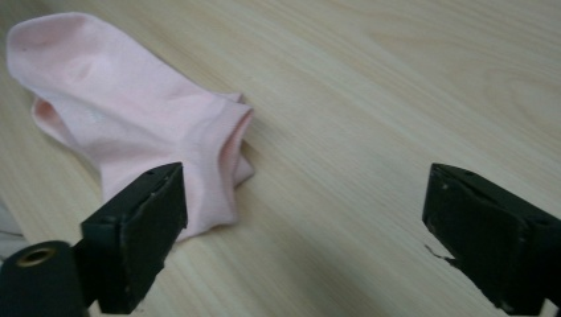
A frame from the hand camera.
Guess how far pixel (x=417, y=283) is from the lens. Roughly is fine.
The camera sees pixel (x=417, y=283) at a depth of 13 cm.
Tell me the distance from the viewpoint to pixel (x=451, y=161). Roughly is fine.
Measured from the camera, pixel (x=451, y=161) is 15 cm away.
Say how far pixel (x=242, y=204) is from pixel (x=437, y=295). Roughly is fine.
Going straight from pixel (x=242, y=204) to pixel (x=437, y=295) covers 10 cm.
What's the distance to pixel (x=437, y=295) from the camera position? Roughly is fine.
The distance between the camera and pixel (x=437, y=295) comes out to 13 cm.
Say how far pixel (x=417, y=283) is from pixel (x=338, y=255). Roughly is fine.
Straight-line distance, pixel (x=417, y=283) to pixel (x=338, y=255): 4 cm.
For my depth test, please say which of pixel (x=338, y=255) and pixel (x=515, y=33) is the farther object.
Seen from the camera, of pixel (x=338, y=255) and pixel (x=515, y=33) the further one is pixel (x=515, y=33).
